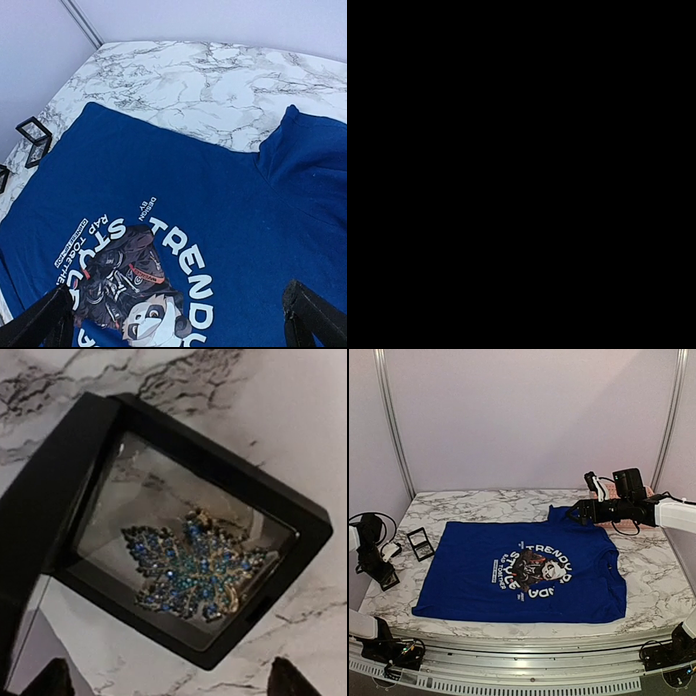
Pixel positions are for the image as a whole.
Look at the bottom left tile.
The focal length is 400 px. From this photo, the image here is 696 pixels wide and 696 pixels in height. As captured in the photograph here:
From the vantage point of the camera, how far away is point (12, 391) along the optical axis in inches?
4.70

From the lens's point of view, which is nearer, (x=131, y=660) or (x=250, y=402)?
(x=250, y=402)

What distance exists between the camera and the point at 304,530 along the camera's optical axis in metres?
0.104

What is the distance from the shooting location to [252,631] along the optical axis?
0.133 m

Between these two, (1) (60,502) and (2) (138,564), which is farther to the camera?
(2) (138,564)

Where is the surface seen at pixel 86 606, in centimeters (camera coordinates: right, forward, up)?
(-3.4, 15.2, -3.3)

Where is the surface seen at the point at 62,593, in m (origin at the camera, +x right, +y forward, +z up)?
(-0.044, 0.153, -0.029)

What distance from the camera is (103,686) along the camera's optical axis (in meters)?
0.174

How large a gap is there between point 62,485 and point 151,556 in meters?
0.055

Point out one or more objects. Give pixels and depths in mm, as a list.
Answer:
- brooch (197, 568): 117 mm

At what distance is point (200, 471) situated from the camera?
0.339ft

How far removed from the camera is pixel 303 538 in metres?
0.105

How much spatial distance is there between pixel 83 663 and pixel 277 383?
0.142m

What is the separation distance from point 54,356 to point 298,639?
121 mm

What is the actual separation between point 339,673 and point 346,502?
0.068m

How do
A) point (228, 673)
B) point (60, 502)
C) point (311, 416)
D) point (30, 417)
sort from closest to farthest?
point (60, 502)
point (311, 416)
point (30, 417)
point (228, 673)

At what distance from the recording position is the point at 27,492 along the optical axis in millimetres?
66

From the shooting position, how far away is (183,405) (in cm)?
10.4
